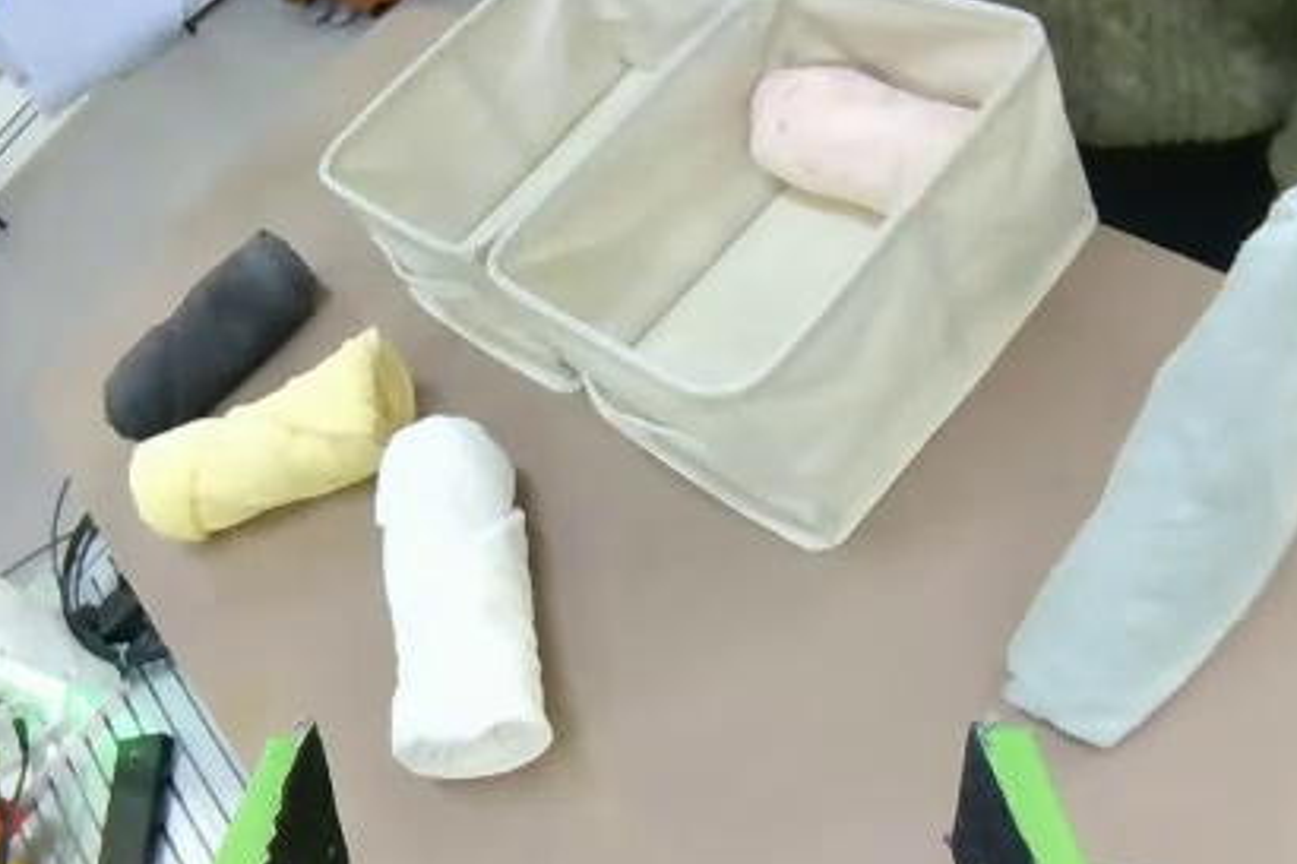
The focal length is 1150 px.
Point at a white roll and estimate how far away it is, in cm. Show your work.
Pixel: (453, 530)
Opposite edges: (389, 602), (528, 593)
Span in pixels = √((528 − 389)² + (602 − 593)²) = 139 px
Actual span ≈ 7.7 cm
Distance = focal length × actual span / span in pixels = 1150 × 7.7 / 139 = 63.7 cm
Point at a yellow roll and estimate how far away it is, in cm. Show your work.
Pixel: (308, 441)
Opposite edges: (253, 402), (302, 498)
Span in pixels = √((302 − 253)² + (498 − 402)²) = 108 px
Actual span ≈ 7.5 cm
Distance = focal length × actual span / span in pixels = 1150 × 7.5 / 108 = 79.9 cm
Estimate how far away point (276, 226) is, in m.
1.05
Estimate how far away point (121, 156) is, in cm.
354.8
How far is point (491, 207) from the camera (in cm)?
89.8
